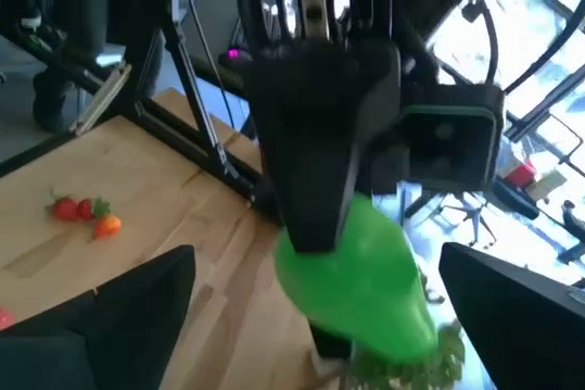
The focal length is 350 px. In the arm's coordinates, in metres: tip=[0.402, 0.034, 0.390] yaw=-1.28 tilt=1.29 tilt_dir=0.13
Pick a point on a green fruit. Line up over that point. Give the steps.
Green fruit: pixel (364, 279)
Going straight down, the gripper lands at: (324, 254)
Error right in the picture ≈ 0.007 m
Error up in the picture ≈ -0.011 m
Picture right, in the arm's axes = (cos(yaw), sin(yaw)) = (cos(-1.28), sin(-1.28)) = (0.287, -0.958)
Picture up, in the arm's axes = (-sin(yaw), cos(yaw)) = (0.958, 0.287)
Move = error right × picture right + error up × picture up = 0.007 × (0.287, -0.958) + (-0.011) × (0.958, 0.287) = (-0.009, -0.010) m
Target = tip + move = (0.402, 0.034) + (-0.009, -0.010) = (0.393, 0.024) m
Distance to move = √((-0.009)² + (-0.010)²) = 0.013 m
Already lined up (within 0.02 m)? 0.013 < 0.02, so yes
